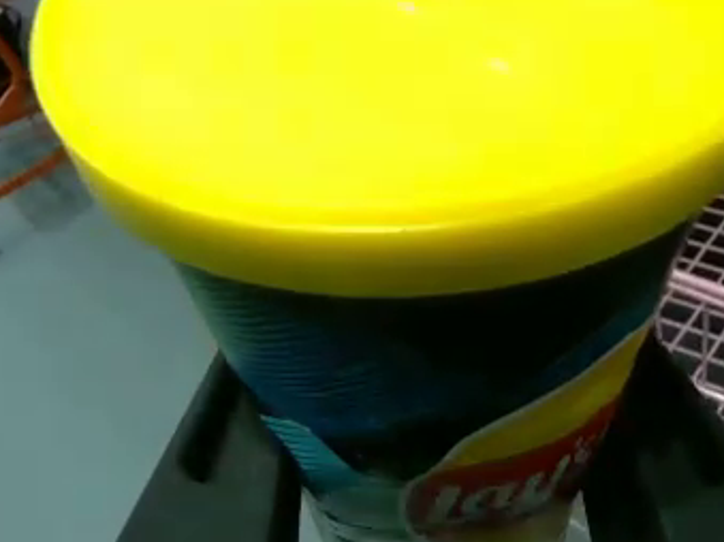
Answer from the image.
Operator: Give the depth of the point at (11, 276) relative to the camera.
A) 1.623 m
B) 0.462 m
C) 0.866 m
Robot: A
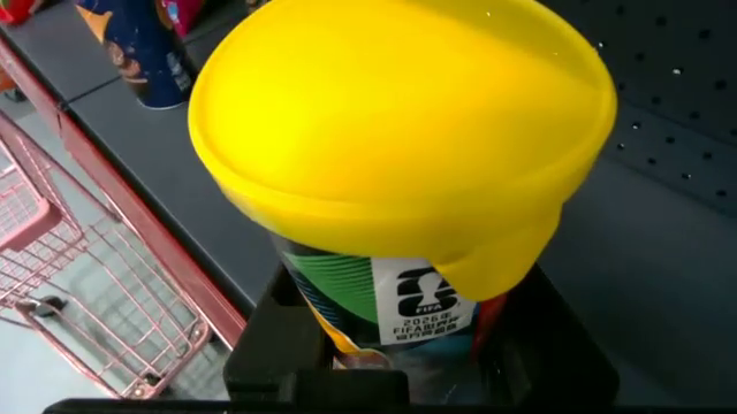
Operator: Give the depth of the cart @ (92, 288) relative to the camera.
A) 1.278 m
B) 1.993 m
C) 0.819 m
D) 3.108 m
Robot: A
